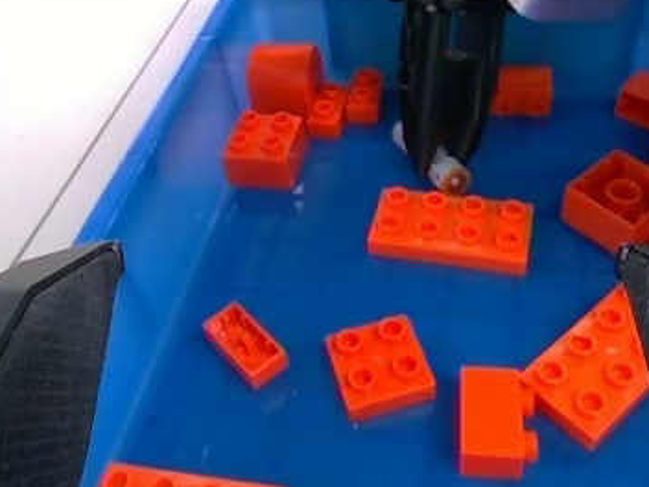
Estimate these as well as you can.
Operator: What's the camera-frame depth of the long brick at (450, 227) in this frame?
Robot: That's 28.5 cm.
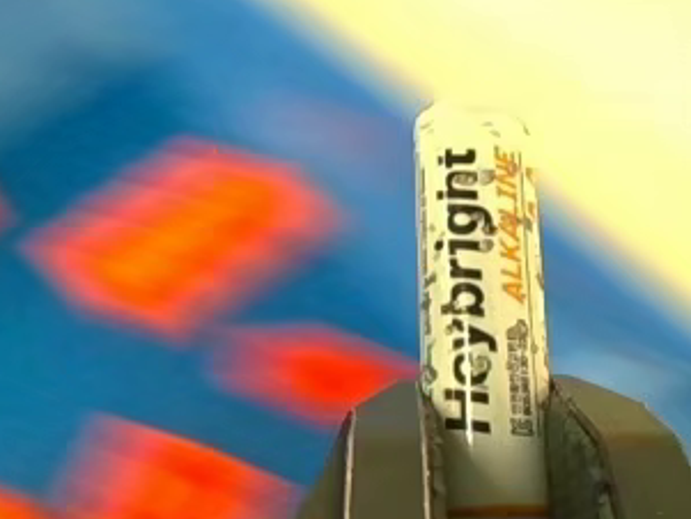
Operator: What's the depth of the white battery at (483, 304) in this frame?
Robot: That's 9.9 cm.
